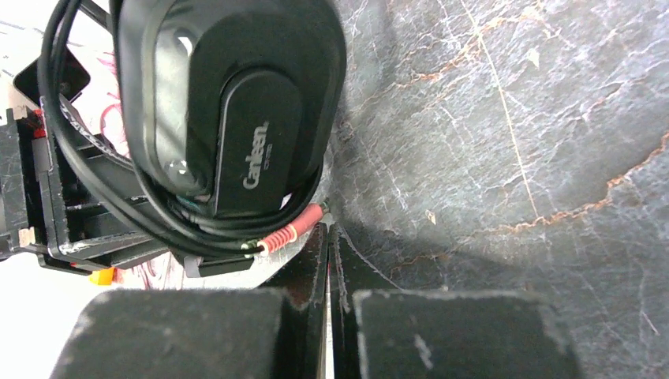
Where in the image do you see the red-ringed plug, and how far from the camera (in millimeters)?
(288, 232), 135 millimeters

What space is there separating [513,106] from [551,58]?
1.5 centimetres

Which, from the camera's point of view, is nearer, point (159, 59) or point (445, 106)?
point (159, 59)

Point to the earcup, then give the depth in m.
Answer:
(229, 103), 0.103 m

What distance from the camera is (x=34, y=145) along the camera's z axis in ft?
0.632

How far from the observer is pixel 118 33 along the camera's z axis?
10.0cm

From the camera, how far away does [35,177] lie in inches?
7.27

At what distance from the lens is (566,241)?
8.9cm

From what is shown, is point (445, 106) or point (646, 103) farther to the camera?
point (445, 106)

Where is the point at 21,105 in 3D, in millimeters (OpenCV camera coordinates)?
(-198, -54, 215)

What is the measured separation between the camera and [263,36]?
0.330 feet

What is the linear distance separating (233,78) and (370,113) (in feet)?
0.209

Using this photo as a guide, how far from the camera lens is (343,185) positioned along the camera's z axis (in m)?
0.155

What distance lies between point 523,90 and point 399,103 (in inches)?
1.82

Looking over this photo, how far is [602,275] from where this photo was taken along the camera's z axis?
0.270 feet

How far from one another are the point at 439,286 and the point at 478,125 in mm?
54

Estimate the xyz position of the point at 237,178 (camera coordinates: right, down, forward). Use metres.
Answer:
(-0.033, -0.004, 0.117)

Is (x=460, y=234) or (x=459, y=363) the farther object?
(x=460, y=234)

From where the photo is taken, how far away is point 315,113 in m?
0.120
